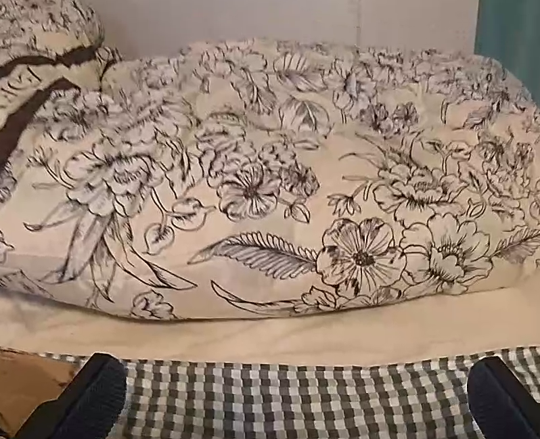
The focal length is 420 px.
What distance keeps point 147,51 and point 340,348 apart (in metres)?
1.00

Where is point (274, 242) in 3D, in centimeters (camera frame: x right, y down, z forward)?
(0.5, 2.5, 44.9)

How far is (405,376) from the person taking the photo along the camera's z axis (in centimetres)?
38.2

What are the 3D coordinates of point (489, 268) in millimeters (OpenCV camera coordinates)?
(283, 62, 484)

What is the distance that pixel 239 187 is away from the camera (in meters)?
0.46

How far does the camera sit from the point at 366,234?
465 mm

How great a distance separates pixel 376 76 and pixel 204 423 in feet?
1.93

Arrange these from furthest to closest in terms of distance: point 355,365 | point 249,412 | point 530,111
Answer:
point 530,111 > point 355,365 > point 249,412

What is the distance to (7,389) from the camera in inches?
9.25

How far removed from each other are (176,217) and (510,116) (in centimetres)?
53.6

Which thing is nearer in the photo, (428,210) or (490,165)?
(428,210)

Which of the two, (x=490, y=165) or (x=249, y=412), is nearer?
(x=249, y=412)

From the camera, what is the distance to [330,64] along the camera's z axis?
0.66 metres

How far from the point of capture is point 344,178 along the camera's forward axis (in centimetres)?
49.6

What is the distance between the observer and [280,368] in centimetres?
40.7

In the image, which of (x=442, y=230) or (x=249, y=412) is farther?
(x=442, y=230)

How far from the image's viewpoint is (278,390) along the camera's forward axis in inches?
15.16

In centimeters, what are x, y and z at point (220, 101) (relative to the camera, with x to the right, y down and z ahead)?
(-6.9, -16.3, 56.1)

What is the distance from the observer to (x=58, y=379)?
0.719 feet

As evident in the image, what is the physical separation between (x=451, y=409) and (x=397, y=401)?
0.178 ft

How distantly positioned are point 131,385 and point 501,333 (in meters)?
0.42

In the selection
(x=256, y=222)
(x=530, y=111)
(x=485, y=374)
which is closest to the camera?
(x=485, y=374)

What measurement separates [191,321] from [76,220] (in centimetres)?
17.7
